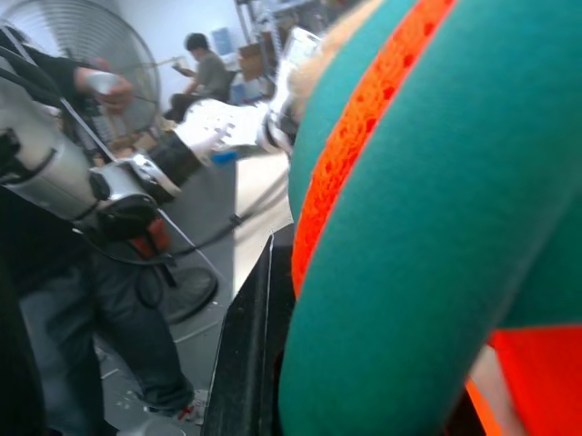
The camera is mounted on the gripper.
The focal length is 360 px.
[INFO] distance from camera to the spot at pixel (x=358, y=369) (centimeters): 5
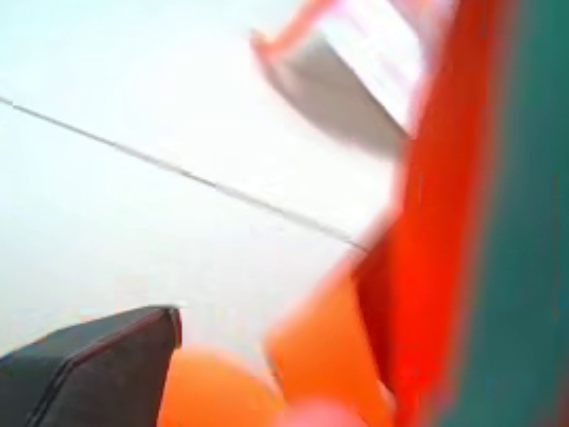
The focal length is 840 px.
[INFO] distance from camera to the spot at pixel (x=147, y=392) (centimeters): 10
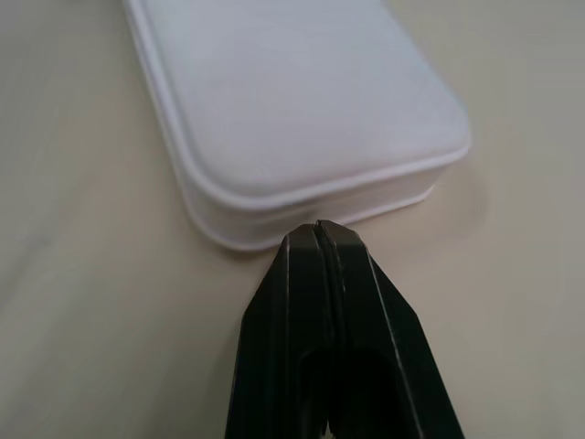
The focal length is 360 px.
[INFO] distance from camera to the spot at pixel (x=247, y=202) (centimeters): 8
